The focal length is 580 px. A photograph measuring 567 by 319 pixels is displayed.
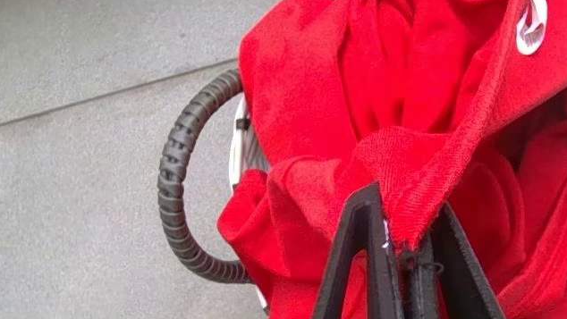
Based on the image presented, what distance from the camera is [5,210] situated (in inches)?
28.55

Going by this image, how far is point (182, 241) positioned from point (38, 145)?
474 millimetres

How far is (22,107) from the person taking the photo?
0.709 meters

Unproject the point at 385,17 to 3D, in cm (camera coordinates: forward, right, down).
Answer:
(26.3, 4.6, -6.2)

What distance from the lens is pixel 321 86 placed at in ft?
0.858

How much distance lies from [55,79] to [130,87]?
85 mm

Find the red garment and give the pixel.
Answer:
(439, 76)

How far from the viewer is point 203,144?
0.693 m

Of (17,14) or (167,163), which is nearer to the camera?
(167,163)

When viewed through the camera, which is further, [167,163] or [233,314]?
[233,314]

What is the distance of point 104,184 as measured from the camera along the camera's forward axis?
713 millimetres

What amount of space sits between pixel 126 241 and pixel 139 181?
7.6cm

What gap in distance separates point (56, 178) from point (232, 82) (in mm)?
467

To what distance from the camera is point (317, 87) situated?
0.262 m

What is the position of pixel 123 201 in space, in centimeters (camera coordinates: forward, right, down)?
(71.3, -18.8, 5.2)

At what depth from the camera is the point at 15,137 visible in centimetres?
71.4

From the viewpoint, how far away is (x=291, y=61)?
27.8 cm
